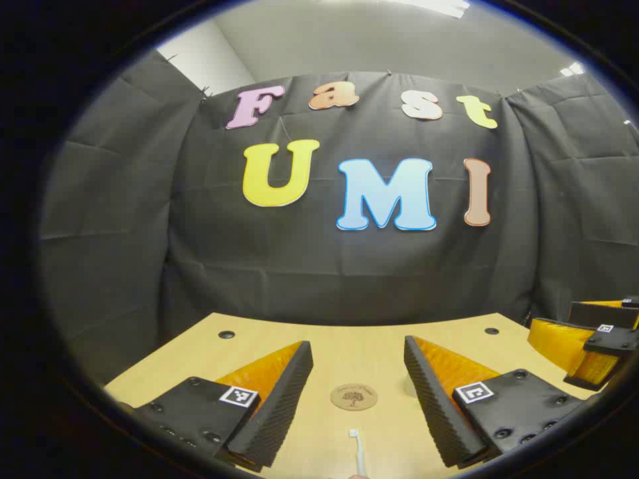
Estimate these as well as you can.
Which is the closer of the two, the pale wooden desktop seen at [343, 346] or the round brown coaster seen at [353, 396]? The round brown coaster
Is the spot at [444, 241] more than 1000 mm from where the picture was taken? No
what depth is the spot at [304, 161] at 861 mm
